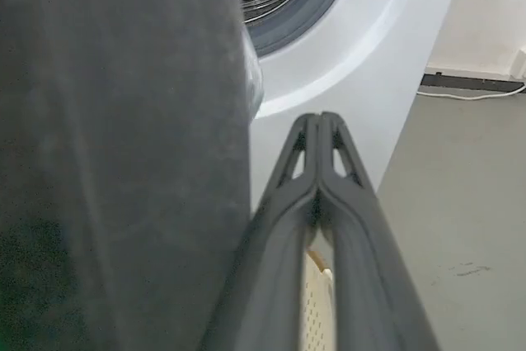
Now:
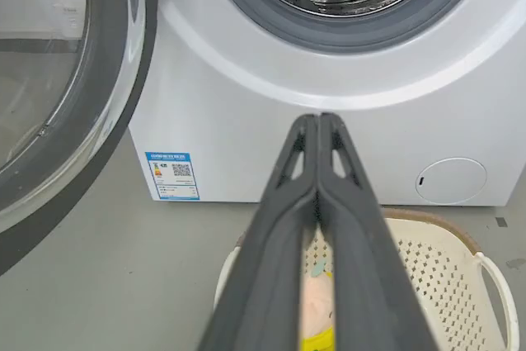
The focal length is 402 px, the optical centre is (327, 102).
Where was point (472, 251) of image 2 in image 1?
[321, 269]
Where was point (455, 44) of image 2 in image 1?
[314, 61]
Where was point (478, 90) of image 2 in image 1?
[336, 107]
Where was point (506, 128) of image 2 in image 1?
[363, 144]
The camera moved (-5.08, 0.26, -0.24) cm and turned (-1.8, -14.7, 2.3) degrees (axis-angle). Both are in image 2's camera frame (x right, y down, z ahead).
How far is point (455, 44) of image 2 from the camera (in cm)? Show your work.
Match in image 1: (314, 61)
Lens distortion: small
With the camera's turn undone = (314, 61) rotated by (1.8, 14.7, -2.3) degrees = (417, 45)
Shift in x = 417 − 455 = -38 px
Pixels from centre = 417 − 327 = 90 px
Depth = (focal length × move right − pixels from centre × move ahead) ÷ shift = (402 × (-5.08) − 90 × (-0.24)) ÷ (-38) = (-2042.16 − (-21.6)) ÷ (-38) = -2020.56 ÷ (-38) = 53.2 cm
